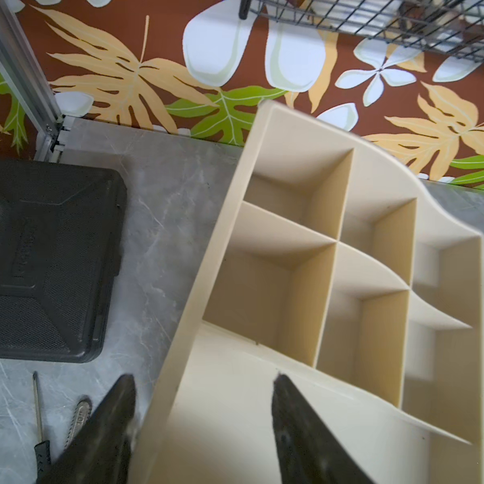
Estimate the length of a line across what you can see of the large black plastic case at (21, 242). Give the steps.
Physical span ≈ 22.7 cm
Edge pixels: (10, 358), (30, 161)
Span in the image = √((30 − 10)² + (358 − 161)²) = 198 px
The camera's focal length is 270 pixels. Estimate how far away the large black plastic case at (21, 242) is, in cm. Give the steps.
Depth = focal length × physical span / span in the image = 270 × 22.7 / 198 = 31.0 cm
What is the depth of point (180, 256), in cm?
40.6
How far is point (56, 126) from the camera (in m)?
0.476
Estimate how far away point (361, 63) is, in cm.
34.4
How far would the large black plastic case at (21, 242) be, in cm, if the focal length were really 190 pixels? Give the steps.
Depth = focal length × physical span / span in the image = 190 × 22.7 / 198 = 21.8 cm
